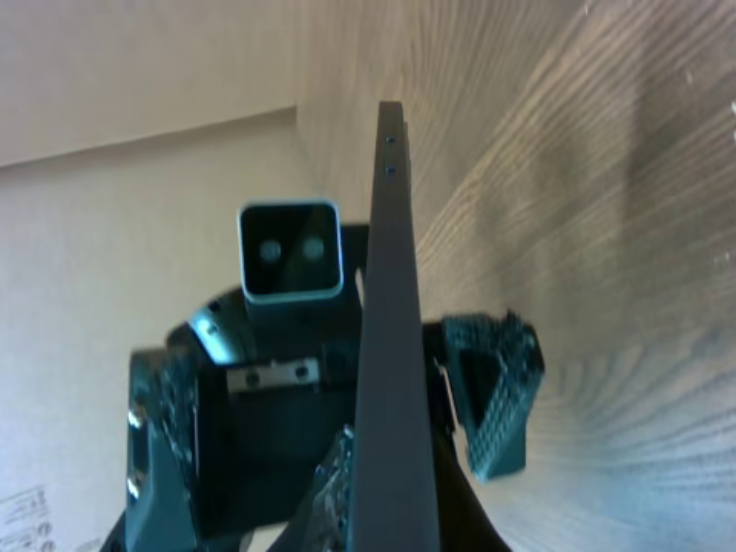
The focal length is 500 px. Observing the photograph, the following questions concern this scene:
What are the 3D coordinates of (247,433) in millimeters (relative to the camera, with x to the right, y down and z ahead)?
(-46, 61, 198)

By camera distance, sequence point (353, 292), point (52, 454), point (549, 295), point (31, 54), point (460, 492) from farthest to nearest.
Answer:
point (52, 454) → point (31, 54) → point (549, 295) → point (353, 292) → point (460, 492)

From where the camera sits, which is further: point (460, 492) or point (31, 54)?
point (31, 54)

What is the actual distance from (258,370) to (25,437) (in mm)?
742

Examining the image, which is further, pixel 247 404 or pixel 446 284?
pixel 446 284

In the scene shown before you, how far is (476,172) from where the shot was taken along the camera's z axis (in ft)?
1.236

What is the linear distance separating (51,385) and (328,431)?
2.454 feet

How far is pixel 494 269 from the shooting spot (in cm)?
40.1

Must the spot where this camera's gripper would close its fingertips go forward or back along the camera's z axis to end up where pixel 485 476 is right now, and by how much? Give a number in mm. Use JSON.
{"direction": "forward", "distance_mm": 81}

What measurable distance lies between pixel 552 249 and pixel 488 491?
0.405 metres

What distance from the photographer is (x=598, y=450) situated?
0.345m

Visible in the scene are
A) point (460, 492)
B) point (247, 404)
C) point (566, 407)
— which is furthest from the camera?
point (566, 407)

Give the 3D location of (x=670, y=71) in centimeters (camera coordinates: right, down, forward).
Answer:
(12.8, -8.7, 19.9)

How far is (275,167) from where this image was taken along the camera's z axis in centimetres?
91.9

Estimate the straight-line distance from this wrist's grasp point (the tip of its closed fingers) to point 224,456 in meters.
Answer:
0.120

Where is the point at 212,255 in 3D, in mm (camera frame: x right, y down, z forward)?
(-261, -35, 866)

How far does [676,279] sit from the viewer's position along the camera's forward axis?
23.1 cm

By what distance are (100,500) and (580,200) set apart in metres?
0.801

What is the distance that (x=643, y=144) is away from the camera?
0.224m

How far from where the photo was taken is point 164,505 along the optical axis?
0.498ft

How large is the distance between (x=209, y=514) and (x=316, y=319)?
3.36 inches

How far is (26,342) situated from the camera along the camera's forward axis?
0.787 m

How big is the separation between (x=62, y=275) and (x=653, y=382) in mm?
844

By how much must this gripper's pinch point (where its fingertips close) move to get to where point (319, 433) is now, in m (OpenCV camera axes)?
(-0.026, 0.027, 0.103)

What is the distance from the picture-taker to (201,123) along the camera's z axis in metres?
0.833

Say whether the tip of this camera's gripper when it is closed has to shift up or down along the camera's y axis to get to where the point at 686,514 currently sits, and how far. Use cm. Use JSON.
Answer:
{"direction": "down", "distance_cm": 10.7}

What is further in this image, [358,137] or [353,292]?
[358,137]
